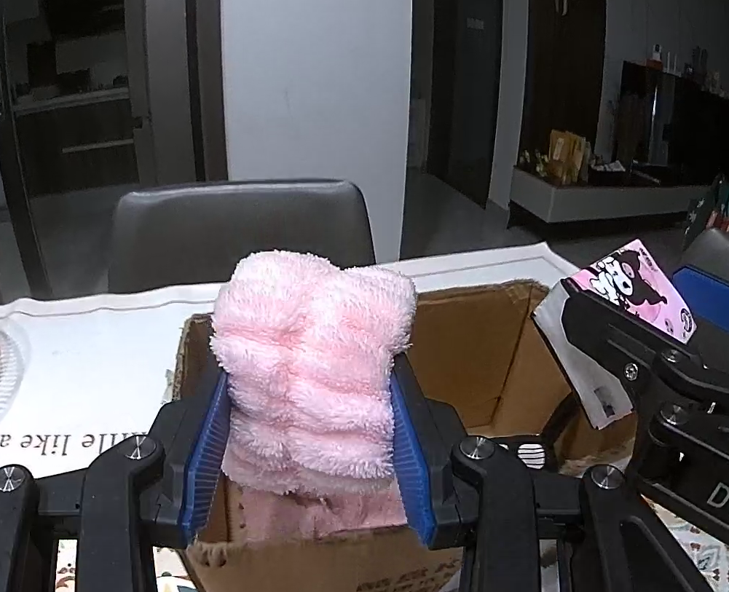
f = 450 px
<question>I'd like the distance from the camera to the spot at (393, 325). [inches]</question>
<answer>4.6</answer>
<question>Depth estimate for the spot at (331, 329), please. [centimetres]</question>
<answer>11.0</answer>
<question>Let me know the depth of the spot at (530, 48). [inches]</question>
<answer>82.8</answer>
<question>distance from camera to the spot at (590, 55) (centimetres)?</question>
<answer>221.5</answer>
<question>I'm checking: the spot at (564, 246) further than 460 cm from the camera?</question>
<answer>No</answer>
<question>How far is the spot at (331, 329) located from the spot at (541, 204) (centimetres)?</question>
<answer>239.9</answer>
